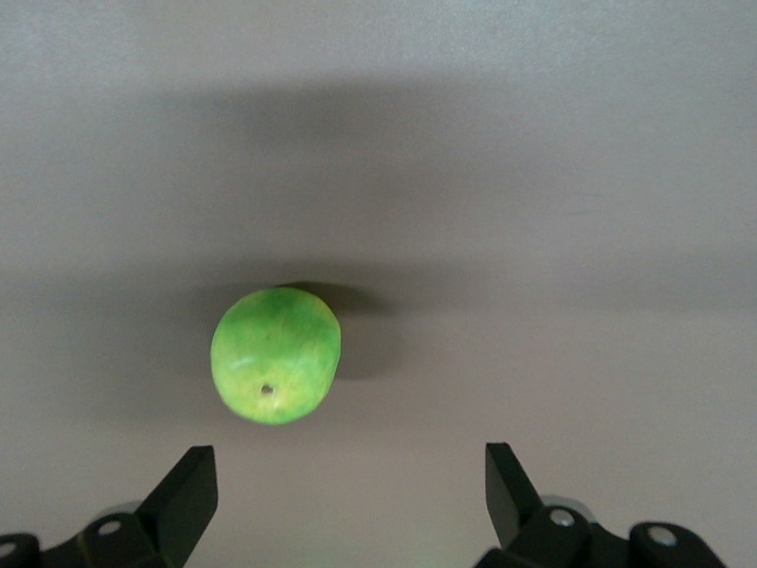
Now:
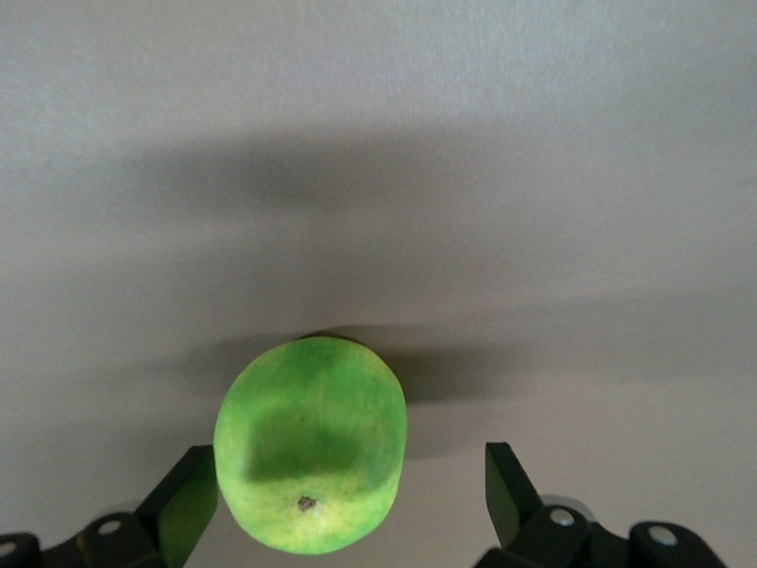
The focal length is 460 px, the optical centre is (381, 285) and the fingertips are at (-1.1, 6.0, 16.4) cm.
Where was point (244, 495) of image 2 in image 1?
[228, 380]
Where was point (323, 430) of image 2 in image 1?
[280, 344]
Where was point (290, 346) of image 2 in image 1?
[266, 291]
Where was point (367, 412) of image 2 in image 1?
[310, 337]
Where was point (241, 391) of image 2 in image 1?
[231, 316]
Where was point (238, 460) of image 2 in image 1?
[226, 359]
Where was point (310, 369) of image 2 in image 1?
[277, 307]
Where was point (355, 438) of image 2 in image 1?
[299, 351]
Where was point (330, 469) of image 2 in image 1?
[283, 367]
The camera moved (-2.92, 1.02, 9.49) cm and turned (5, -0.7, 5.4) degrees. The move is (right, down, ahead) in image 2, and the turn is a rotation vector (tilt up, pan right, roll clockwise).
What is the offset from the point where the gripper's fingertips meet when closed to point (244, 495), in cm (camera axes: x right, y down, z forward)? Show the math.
Same point in image 1: (228, 380)
Lens distortion: small
Without the rotation = (228, 380) rotated by (-5, 0.7, -5.4) degrees = (242, 436)
Disparity in y = 436 - 495 = -59 px
Pixels from centre = 436 - 285 = 151 px
Depth = (focal length · move down - pixels from centre · move ahead) / disparity = (460 · 1.02 - 151 · 9.49) / (-59) = (469.2 - 1432.99) / (-59) = -963.79 / (-59) = 16.3 cm
Right of the camera = (x - centre x) · depth / focal length = (244 - 381) · 16.3 / 460 = -4.9 cm
Down from the camera = (y - centre y) · depth / focal length = (495 - 285) · 16.3 / 460 = 7.4 cm
Offset = (right, down, depth) - fingertips = (-4.9, 7.4, 16.3) - (-1.1, 6.0, 16.4) = (-3.8, 1.4, -0.1) cm
Between the fingers? maybe
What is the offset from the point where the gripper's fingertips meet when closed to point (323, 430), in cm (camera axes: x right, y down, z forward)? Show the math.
Same point in image 1: (280, 344)
Lens distortion: small
Without the rotation = (280, 344) rotated by (-5, 0.7, -5.4) degrees = (292, 394)
Disparity in y = 394 - 430 = -36 px
Pixels from centre = 394 - 285 = 109 px
Depth = (focal length · move down - pixels from centre · move ahead) / disparity = (460 · 1.02 - 109 · 9.49) / (-36) = (469.2 - 1034.41) / (-36) = -565.21 / (-36) = 15.7 cm
Right of the camera = (x - centre x) · depth / focal length = (323 - 381) · 15.7 / 460 = -2.0 cm
Down from the camera = (y - centre y) · depth / focal length = (430 - 285) · 15.7 / 460 = 4.9 cm
Offset = (right, down, depth) - fingertips = (-2.0, 4.9, 15.7) - (-1.1, 6.0, 16.4) = (-0.9, -1.1, -0.7) cm
Between the fingers? maybe
